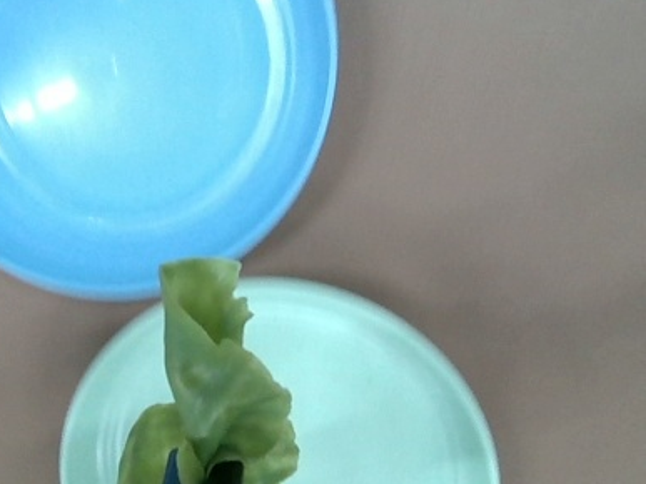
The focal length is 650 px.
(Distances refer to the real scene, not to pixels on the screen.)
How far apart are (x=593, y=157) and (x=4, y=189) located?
247 millimetres

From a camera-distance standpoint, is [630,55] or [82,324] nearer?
[630,55]

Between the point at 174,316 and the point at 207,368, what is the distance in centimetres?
1.6

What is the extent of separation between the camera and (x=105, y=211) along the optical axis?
0.275 metres

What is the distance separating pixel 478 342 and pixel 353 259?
0.063 m

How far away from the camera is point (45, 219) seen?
276 millimetres

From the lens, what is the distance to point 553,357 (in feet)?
0.915

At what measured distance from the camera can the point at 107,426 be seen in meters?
0.290

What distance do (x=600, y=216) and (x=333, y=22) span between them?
13.1 centimetres

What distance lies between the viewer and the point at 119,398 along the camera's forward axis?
288mm

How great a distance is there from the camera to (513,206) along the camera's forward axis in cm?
27.0

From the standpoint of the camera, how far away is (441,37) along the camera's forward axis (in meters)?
0.257

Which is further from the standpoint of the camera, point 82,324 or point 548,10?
point 82,324

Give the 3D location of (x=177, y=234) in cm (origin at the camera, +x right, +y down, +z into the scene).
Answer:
(-6.3, -0.3, 27.4)

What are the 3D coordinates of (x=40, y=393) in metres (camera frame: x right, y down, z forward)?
(-0.133, 0.071, 0.290)

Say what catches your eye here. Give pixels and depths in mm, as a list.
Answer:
- lettuce (221,384): 150 mm
- mint plate (396,428): 287 mm

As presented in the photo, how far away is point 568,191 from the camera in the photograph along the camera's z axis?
10.55 inches
